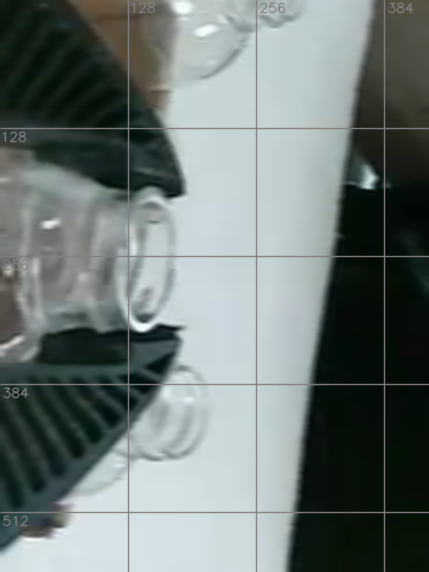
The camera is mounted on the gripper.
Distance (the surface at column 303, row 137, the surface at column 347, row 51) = 8.3 cm.
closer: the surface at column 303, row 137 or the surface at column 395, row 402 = The surface at column 303, row 137.
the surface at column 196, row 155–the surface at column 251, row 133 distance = 5.2 cm.
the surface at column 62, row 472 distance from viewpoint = 10.8 cm.
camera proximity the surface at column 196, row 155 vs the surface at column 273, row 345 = The surface at column 196, row 155.
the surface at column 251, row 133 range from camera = 44.7 cm.
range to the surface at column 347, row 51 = 54.3 cm.
